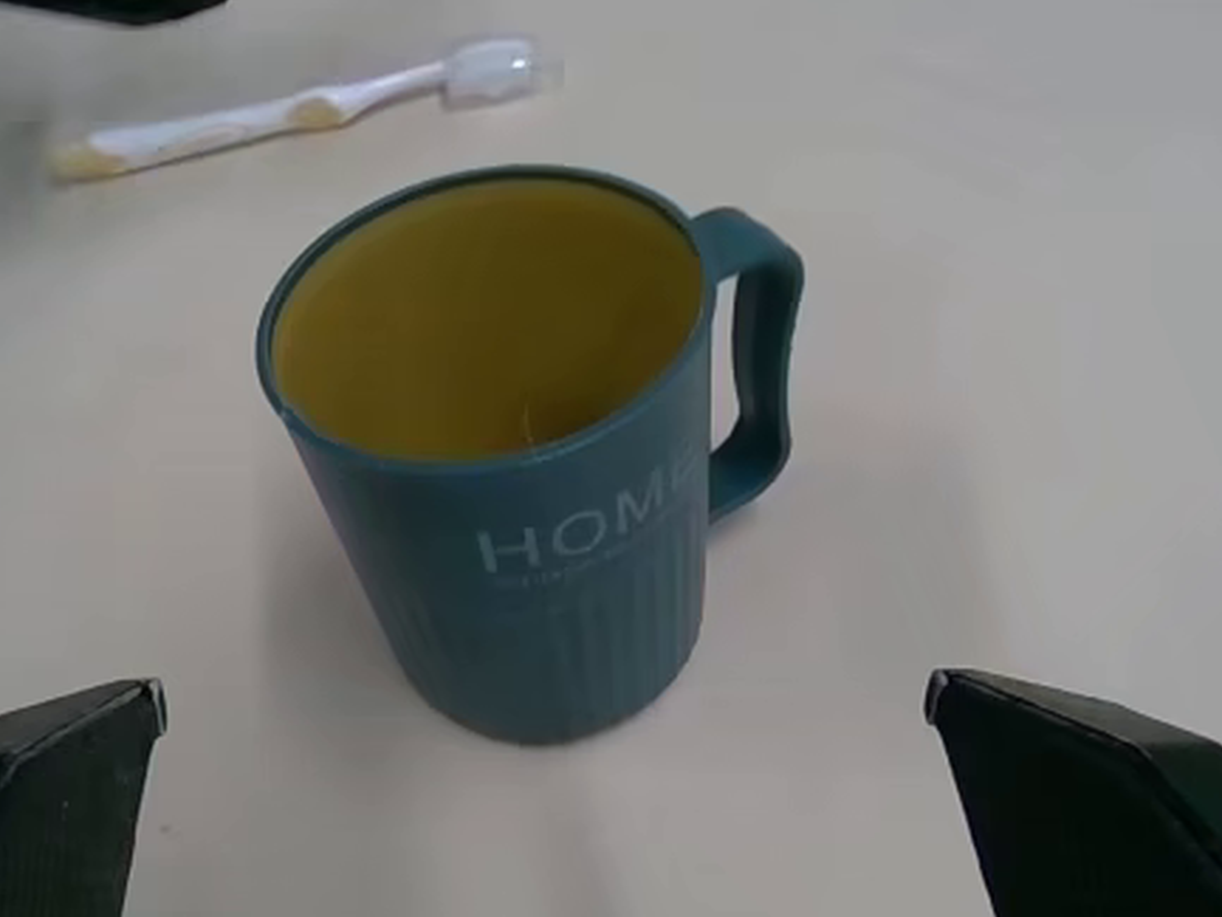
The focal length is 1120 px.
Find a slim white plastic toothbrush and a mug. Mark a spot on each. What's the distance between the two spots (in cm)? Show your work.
Slim white plastic toothbrush: pixel (484, 69), depth ≈ 40.0 cm
Mug: pixel (484, 365), depth ≈ 23.2 cm
Offset in the image plane ≈ 14.6 cm
Depth offset = 40.0 − 23.2 = 16.8 cm
Total distance = √(offset in the image plane² + depth offset²) = √(14.6² + 16.8²) = 22.3 cm
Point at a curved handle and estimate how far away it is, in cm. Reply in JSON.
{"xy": [740, 249], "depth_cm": 20.7}
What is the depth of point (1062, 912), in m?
0.08
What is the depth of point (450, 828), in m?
0.23
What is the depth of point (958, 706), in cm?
9.9
